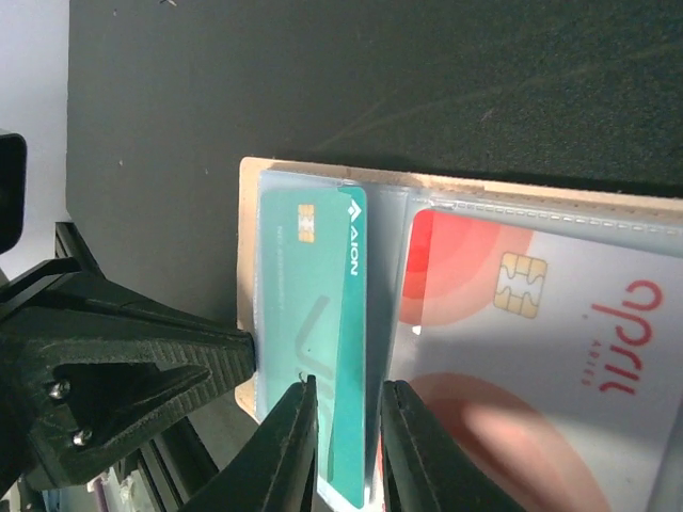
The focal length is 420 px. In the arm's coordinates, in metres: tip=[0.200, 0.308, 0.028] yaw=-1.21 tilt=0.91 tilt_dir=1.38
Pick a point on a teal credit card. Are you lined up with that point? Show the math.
Teal credit card: at (312, 228)
Spot straight below the gripper: (373, 394)
Offset right in the image ~ -0.023 m
Offset up in the image ~ 0.041 m
Image right, in the arm's axes = (cos(yaw), sin(yaw)) = (cos(-1.21), sin(-1.21)) = (0.353, -0.936)
Image up, in the arm's axes = (-sin(yaw), cos(yaw)) = (0.936, 0.353)
Move = offset right * image right + offset up * image up = -0.023 * (0.353, -0.936) + 0.041 * (0.936, 0.353) = (0.030, 0.036) m
Target = tip + move = (0.200, 0.308) + (0.030, 0.036) = (0.230, 0.344) m
Length of the move = sqrt(0.030**2 + 0.036**2) = 0.047 m
Lined up (within 0.02 m)? 0.047 >= 0.02, so no
